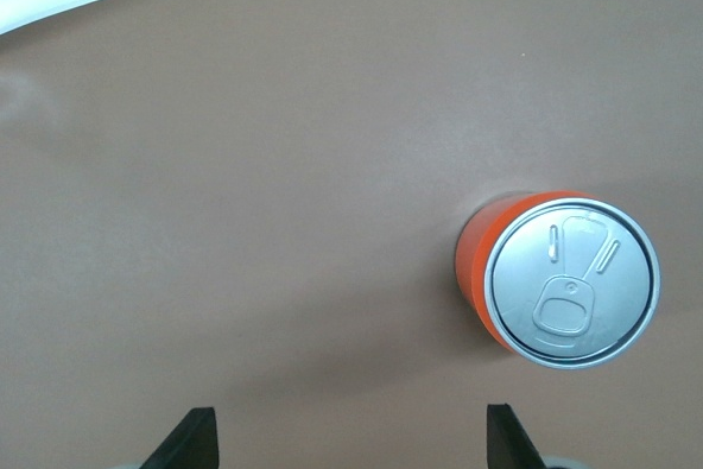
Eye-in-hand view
How far forward until the jaws are level with the can at (557, 280)?
A) 27.2 cm
B) 40.7 cm
Answer: A)
How much do the fingers need to go left or right to get in line with the can at (557, 280)?
A) right 17.9 cm
B) left 17.9 cm
Answer: A)
